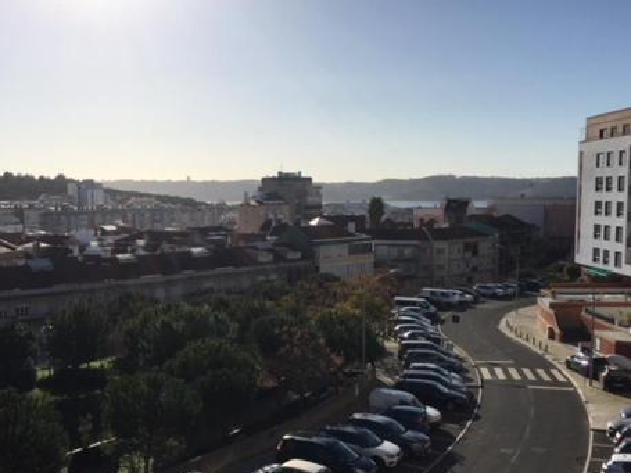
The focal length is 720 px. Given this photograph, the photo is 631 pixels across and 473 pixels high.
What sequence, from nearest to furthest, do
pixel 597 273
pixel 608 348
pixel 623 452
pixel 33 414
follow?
1. pixel 33 414
2. pixel 623 452
3. pixel 608 348
4. pixel 597 273

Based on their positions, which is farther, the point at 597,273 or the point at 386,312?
the point at 597,273

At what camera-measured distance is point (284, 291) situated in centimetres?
5681

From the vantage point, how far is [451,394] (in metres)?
36.3

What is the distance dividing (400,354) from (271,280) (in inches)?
739

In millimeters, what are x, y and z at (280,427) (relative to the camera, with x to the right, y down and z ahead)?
(-1506, 8311, 30691)

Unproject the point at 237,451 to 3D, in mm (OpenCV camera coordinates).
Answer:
(-3072, 8510, 27853)

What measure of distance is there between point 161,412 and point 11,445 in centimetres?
547

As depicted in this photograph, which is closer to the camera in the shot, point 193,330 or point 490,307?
point 193,330

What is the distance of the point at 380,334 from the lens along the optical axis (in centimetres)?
4660

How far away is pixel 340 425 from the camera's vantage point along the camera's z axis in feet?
98.4

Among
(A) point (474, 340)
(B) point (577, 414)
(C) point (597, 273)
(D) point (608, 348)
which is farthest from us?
(C) point (597, 273)

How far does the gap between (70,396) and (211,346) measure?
11.7 m

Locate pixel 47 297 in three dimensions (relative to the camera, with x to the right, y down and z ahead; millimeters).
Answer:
(-20780, 4736, 54368)

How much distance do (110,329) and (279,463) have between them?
22671 millimetres

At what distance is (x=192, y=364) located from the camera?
29998 millimetres

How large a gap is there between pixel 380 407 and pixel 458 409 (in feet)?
14.0

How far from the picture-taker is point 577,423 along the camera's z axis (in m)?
33.8

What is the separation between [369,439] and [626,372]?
22.0 m

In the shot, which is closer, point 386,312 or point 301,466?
point 301,466

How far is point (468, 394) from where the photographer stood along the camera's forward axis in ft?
124

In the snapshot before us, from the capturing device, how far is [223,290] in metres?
64.3

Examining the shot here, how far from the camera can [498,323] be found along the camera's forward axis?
211 ft
